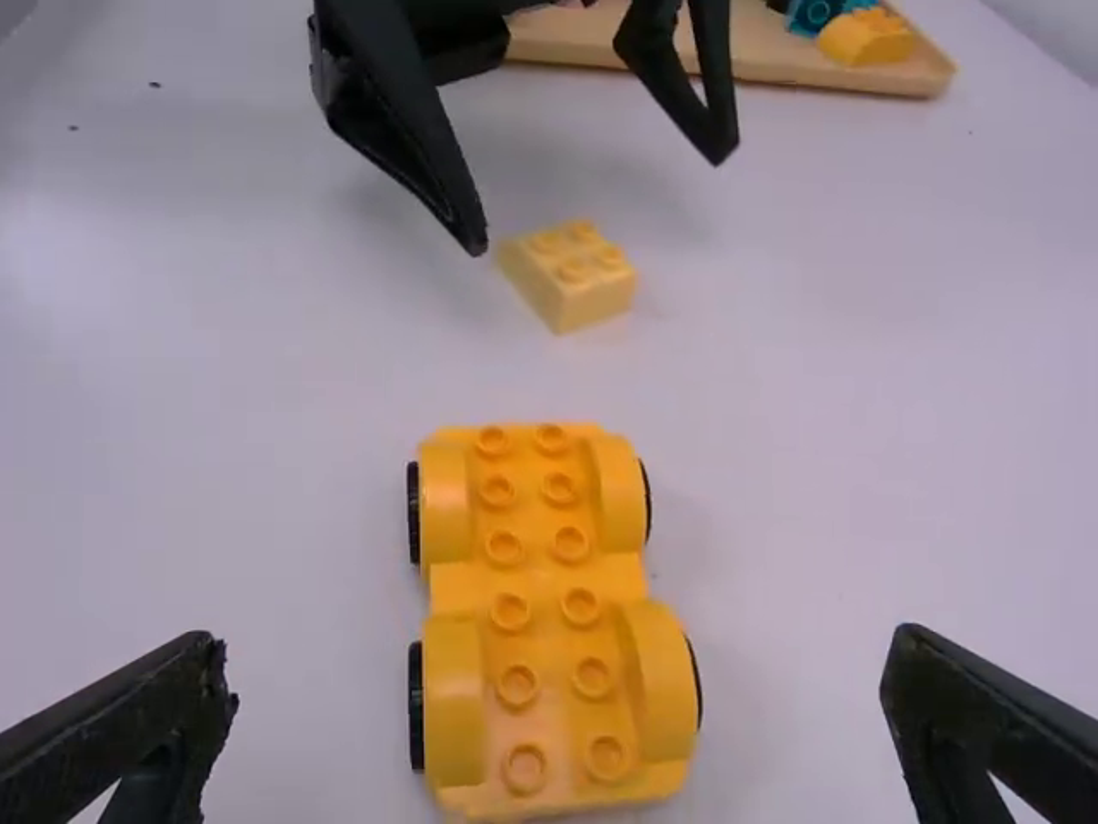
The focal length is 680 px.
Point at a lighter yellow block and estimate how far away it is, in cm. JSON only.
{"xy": [570, 273], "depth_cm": 22.8}
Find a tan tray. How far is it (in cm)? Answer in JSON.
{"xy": [546, 35], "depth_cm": 38.5}
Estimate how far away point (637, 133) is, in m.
0.340
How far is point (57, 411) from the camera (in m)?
0.197
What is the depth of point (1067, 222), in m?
0.335
